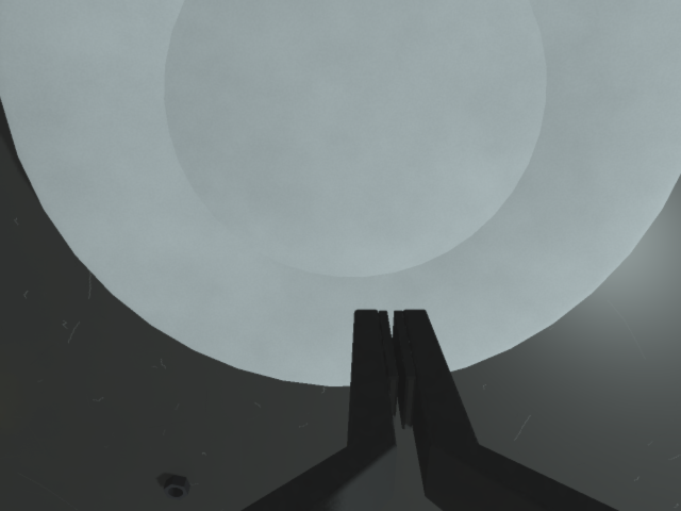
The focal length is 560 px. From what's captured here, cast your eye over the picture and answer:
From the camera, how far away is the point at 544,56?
210 millimetres

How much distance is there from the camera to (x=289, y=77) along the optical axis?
213 mm

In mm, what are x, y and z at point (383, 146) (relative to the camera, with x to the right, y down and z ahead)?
(18, -44, 227)

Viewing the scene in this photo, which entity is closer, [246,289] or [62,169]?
[62,169]

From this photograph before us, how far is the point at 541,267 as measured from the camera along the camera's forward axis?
0.810 feet

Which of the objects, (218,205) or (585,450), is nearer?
(218,205)

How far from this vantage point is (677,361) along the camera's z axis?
11.48 inches

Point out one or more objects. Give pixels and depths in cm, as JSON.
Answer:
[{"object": "plate", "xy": [346, 161], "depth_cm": 23.0}]

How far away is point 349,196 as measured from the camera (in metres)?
0.238

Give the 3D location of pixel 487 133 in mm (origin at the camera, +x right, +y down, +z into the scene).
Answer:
(60, -49, 225)

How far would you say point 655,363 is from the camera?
0.958 feet

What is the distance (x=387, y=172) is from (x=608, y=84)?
0.293 ft

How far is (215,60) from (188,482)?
0.813 ft

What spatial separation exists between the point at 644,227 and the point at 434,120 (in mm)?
99

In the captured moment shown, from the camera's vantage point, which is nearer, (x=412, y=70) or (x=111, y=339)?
(x=412, y=70)

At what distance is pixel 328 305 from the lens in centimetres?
26.1

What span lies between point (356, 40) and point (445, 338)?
0.455 feet

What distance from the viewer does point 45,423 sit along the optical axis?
30.9 cm
